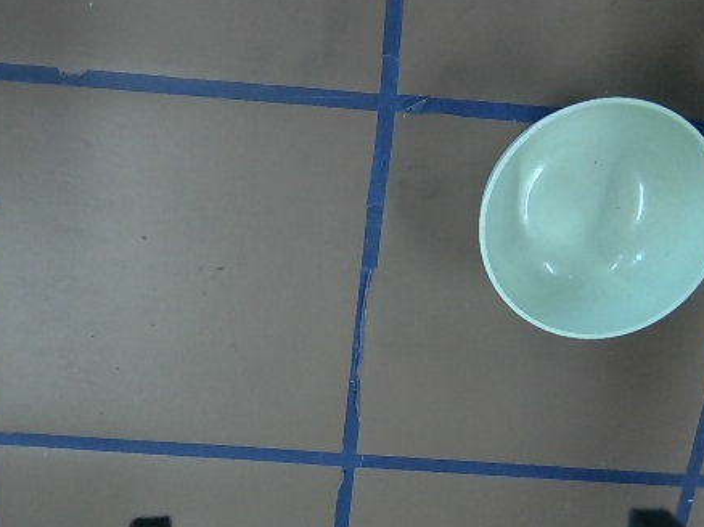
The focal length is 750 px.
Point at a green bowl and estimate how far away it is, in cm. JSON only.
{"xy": [603, 208], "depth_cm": 45.6}
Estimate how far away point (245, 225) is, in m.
0.462
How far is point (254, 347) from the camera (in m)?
0.486
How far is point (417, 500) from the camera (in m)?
0.521
